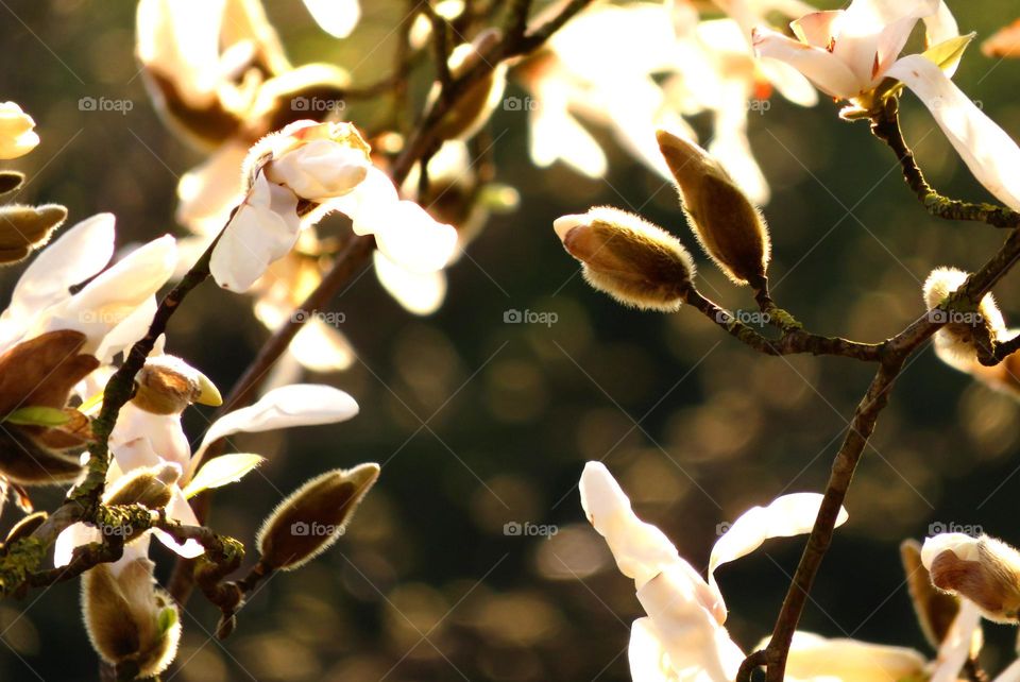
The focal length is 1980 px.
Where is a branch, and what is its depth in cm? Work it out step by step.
Location: (788, 336)
Edges: (686, 300), (880, 359)
Apparent size = sqrt((880 - 686)**2 + (359 - 300)**2) = 203 px
Physical size ~ 3.8 cm
Depth = focal length * physical size / apparent size = 1980 * 3.8 / 203 = 37.1 cm
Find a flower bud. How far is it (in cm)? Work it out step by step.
Location: (718, 211)
Edges: (665, 131), (762, 282)
Apparent size = sqrt((762 - 665)**2 + (282 - 131)**2) = 179 px
Physical size ~ 3.5 cm
Depth = focal length * physical size / apparent size = 1980 * 3.5 / 179 = 38.7 cm
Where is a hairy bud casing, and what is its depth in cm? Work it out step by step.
Location: (628, 257)
Edges: (558, 218), (689, 290)
Apparent size = sqrt((689 - 558)**2 + (290 - 218)**2) = 149 px
Physical size ~ 2.9 cm
Depth = focal length * physical size / apparent size = 1980 * 2.9 / 149 = 38.5 cm
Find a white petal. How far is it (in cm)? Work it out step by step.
Location: (285, 411)
Edges: (202, 439), (353, 398)
Apparent size = sqrt((353 - 202)**2 + (439 - 398)**2) = 156 px
Physical size ~ 3.1 cm
Depth = focal length * physical size / apparent size = 1980 * 3.1 / 156 = 39.3 cm
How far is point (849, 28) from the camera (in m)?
0.383
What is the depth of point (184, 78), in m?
0.499
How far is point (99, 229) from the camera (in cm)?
39.3
